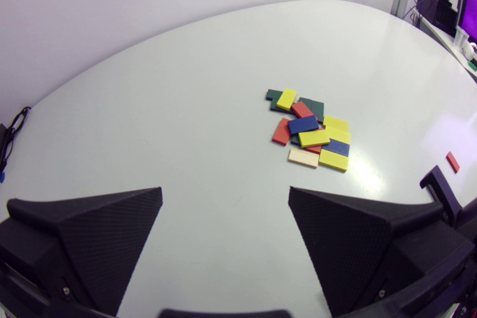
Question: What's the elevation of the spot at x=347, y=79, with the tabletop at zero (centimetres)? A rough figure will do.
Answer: Its height is 0 cm.

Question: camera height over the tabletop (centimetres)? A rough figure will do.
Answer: It's 24 cm up.

